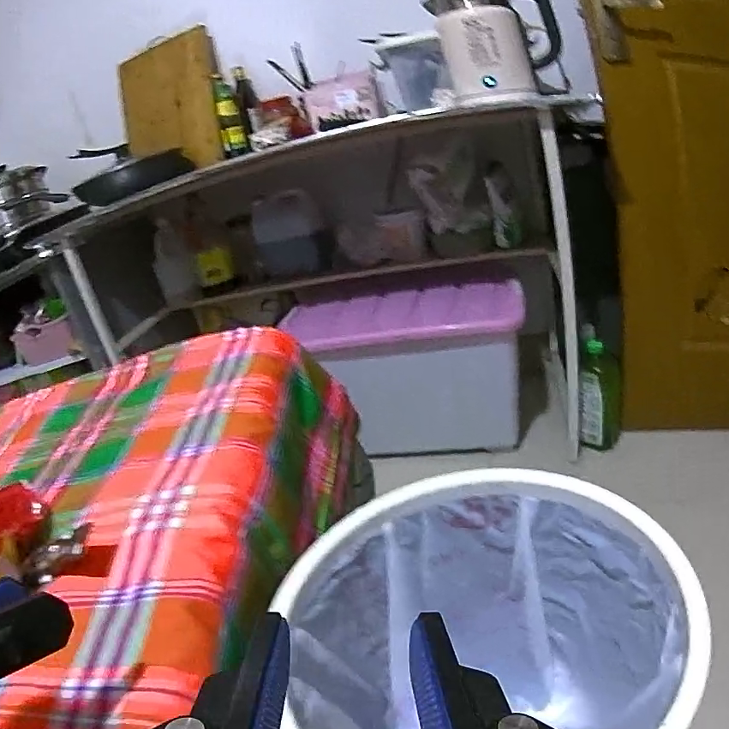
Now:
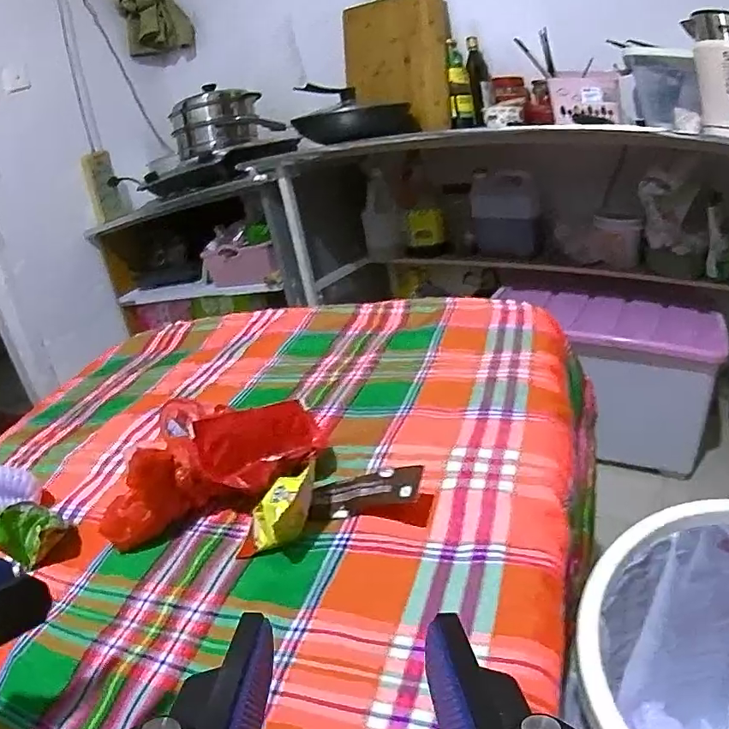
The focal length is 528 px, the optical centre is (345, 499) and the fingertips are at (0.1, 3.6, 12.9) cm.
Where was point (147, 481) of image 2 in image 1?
out of view
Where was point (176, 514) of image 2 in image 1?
out of view
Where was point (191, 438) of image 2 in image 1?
out of view
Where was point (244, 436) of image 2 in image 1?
out of view
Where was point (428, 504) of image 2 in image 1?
[110, 554]
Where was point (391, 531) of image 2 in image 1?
[76, 586]
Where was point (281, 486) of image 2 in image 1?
out of view
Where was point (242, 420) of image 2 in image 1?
out of view
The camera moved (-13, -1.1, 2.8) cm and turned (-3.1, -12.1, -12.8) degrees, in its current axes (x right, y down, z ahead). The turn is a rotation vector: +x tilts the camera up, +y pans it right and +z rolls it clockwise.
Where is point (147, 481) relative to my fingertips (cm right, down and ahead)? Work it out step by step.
In image 1: out of view, so can't triangulate
Depth by eye ~ 29.9 cm
Right of the camera ~ -11.8 cm
Down from the camera ~ -1.0 cm
From the fingertips = (right, down, depth) - fingertips = (-11.8, -1.0, 29.9) - (0.1, 3.6, 12.9) = (-11.9, -4.6, 17.0) cm
Between the fingers? no
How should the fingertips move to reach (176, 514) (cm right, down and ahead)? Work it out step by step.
In image 1: out of view, so can't triangulate
Depth by eye ~ 32.0 cm
Right of the camera ~ -10.7 cm
Down from the camera ~ 1.0 cm
From the fingertips = (right, down, depth) - fingertips = (-10.7, 1.0, 32.0) - (0.1, 3.6, 12.9) = (-10.8, -2.6, 19.1) cm
Between the fingers? no
